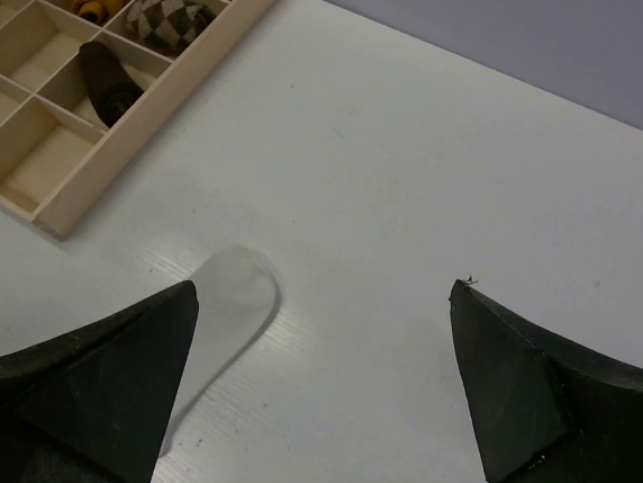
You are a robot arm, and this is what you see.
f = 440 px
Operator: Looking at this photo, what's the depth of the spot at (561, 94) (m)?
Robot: 0.505 m
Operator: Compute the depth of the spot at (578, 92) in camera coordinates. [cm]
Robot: 49.1 cm
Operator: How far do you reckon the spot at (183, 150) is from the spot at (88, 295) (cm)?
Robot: 18.4 cm
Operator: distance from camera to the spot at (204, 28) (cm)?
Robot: 52.0 cm
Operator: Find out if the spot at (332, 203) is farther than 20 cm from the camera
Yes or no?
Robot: yes
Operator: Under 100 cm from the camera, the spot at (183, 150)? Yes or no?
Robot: yes
